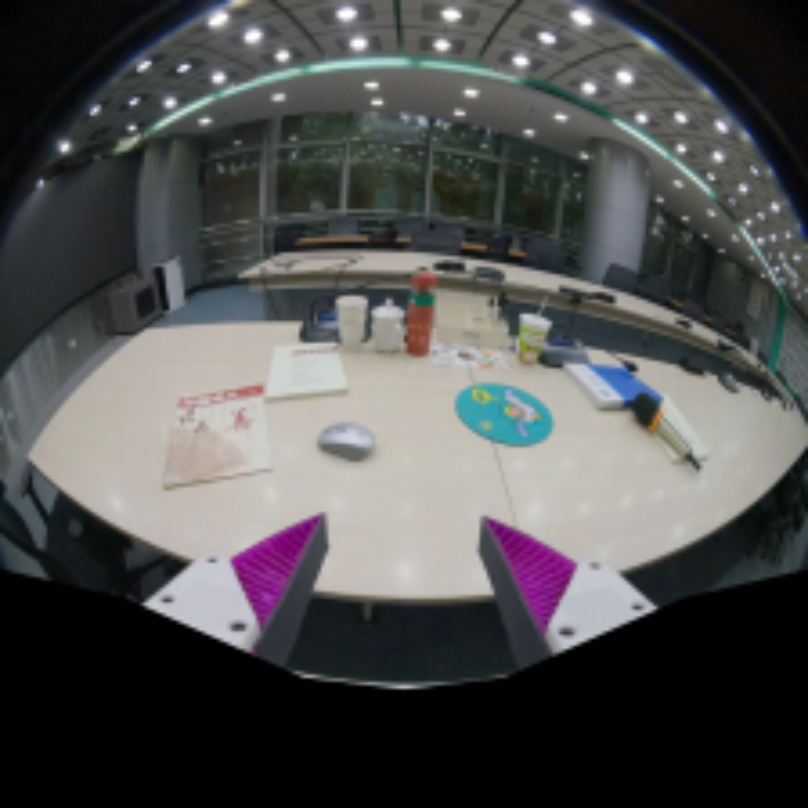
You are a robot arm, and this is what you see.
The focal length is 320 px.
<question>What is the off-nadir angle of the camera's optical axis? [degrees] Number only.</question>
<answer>55</answer>
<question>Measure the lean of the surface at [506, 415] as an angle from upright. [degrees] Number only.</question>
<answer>89</answer>
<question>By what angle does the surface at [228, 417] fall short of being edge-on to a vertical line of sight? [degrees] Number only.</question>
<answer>89</answer>
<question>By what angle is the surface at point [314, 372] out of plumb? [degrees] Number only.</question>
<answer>89</answer>
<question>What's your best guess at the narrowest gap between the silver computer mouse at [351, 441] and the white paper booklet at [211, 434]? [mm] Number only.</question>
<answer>90</answer>
